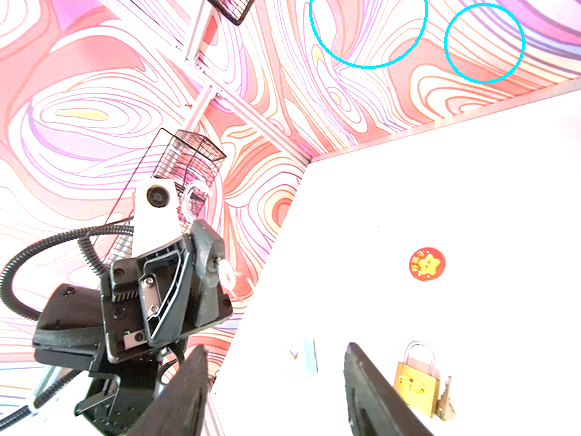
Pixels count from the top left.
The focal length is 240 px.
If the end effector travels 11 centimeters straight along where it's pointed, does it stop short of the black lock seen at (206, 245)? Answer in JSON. {"estimate": false}
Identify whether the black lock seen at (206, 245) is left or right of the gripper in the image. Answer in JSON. {"estimate": "left"}
